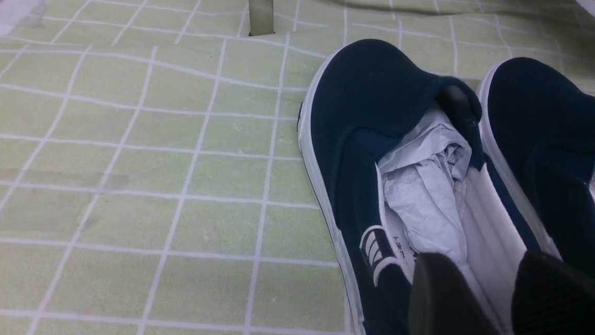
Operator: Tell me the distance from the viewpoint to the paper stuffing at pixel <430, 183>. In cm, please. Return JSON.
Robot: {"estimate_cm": 26.4}
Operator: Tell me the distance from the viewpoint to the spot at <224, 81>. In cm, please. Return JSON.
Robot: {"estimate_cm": 37.5}
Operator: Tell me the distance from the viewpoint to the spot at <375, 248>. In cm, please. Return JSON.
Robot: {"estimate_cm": 21.6}
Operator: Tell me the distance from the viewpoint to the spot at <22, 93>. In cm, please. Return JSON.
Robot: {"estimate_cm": 34.6}
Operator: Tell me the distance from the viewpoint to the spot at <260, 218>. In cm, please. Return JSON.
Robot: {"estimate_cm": 28.8}
